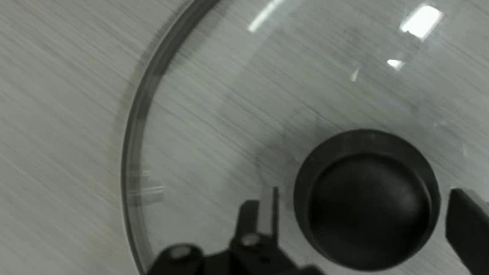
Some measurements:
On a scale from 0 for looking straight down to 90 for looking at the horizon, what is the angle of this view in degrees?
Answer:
16
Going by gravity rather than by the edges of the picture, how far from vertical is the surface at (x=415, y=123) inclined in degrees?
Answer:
90
